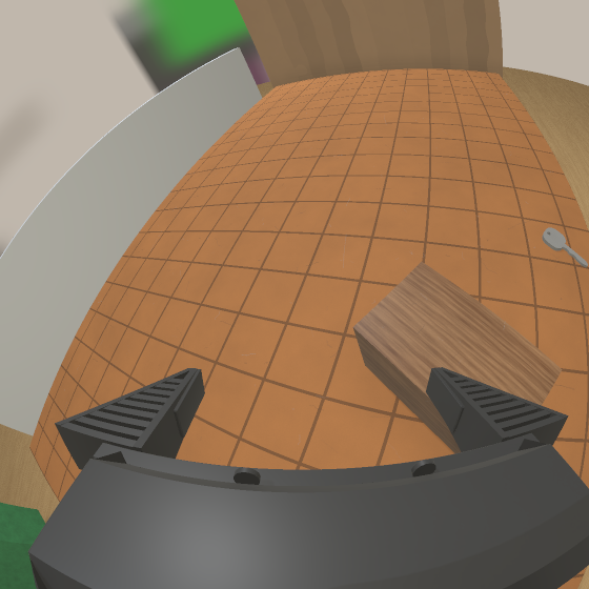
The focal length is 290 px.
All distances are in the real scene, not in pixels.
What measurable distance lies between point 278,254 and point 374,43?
0.62 metres

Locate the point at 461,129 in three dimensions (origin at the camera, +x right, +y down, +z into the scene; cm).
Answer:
(22.8, -22.5, 30.0)

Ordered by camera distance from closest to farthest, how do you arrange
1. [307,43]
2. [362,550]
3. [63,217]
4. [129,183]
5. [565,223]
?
1. [362,550]
2. [565,223]
3. [63,217]
4. [129,183]
5. [307,43]

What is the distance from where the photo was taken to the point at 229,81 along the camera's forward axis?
1.941 feet

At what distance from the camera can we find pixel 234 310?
0.25 meters

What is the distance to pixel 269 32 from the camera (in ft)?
1.67

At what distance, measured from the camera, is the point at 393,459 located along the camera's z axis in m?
0.15

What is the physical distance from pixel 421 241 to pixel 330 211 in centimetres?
9.8

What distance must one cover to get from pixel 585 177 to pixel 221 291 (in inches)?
88.34

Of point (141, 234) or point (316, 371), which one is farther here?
point (141, 234)

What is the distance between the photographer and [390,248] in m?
0.23

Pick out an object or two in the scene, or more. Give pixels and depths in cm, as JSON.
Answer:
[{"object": "key", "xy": [560, 244], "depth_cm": 17.0}, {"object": "block", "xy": [448, 340], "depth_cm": 11.9}]

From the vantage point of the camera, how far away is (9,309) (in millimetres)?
272

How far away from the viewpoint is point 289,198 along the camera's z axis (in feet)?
1.03

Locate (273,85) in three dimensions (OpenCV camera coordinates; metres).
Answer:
(-0.058, -0.589, 0.657)

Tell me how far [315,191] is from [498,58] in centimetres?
60.1

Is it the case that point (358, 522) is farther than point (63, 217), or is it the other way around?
point (63, 217)

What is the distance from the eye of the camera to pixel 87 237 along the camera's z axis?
0.38 meters
